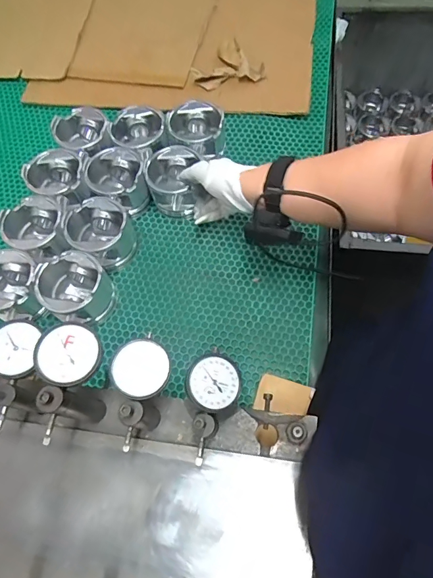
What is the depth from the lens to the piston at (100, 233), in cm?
61.2
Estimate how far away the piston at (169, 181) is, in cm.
66.1
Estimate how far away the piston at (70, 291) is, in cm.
56.8
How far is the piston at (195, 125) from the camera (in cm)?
68.7
